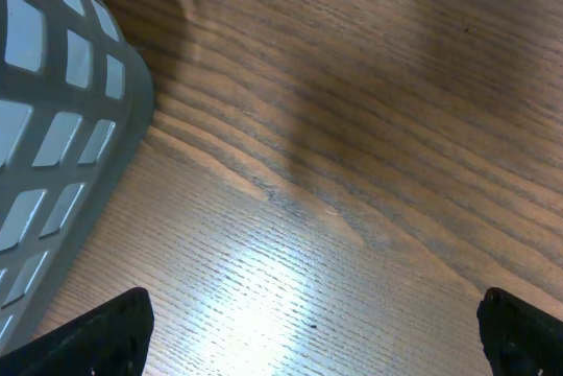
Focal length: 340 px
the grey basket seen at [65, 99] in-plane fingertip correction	89 mm left; 48 mm up
